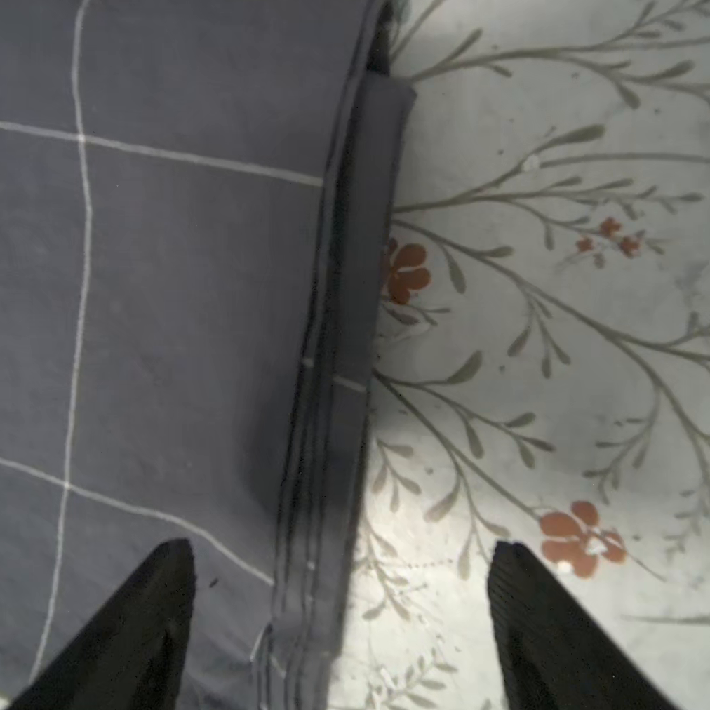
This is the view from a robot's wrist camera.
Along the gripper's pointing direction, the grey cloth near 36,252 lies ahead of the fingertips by 4.4 centimetres.
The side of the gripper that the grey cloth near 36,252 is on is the left.
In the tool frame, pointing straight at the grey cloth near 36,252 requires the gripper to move up.
